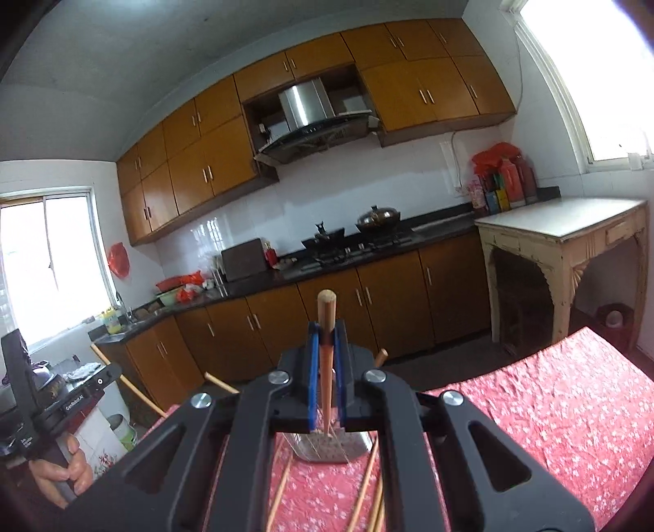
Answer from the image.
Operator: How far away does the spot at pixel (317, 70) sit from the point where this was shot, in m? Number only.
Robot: 1.392
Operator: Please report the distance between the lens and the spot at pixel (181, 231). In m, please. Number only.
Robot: 2.249
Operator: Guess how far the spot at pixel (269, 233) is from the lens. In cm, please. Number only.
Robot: 208.5
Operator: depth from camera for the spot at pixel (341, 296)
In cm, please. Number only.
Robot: 149.7
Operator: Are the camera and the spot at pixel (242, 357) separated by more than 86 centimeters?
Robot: Yep.
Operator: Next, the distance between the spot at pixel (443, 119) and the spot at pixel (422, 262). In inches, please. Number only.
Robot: 39.0
